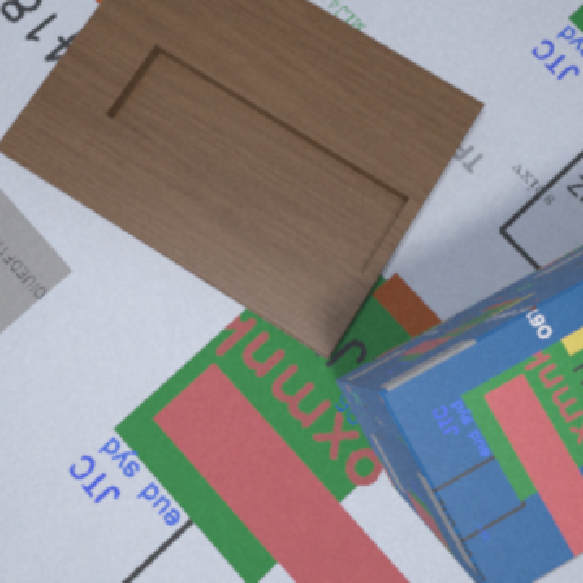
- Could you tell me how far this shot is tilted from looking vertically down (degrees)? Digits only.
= 7
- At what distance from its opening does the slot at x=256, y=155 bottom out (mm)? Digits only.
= 7
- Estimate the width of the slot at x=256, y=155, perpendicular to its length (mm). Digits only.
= 38
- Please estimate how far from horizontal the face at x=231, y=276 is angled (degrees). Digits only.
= 0
